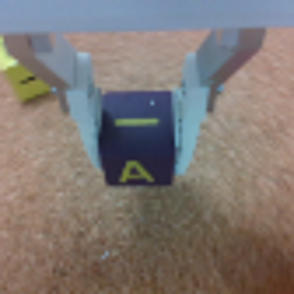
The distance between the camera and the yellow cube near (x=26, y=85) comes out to 26.9 cm.
